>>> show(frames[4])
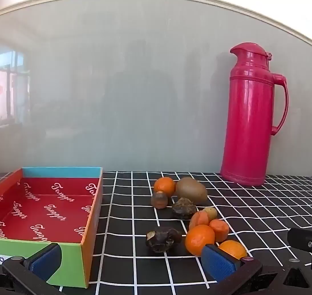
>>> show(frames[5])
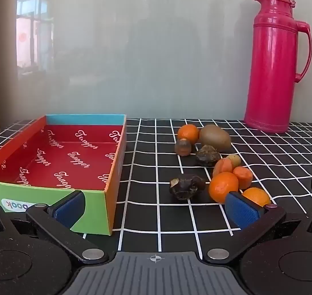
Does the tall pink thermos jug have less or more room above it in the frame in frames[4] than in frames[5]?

More

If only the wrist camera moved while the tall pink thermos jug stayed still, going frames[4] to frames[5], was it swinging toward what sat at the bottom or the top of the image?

The bottom

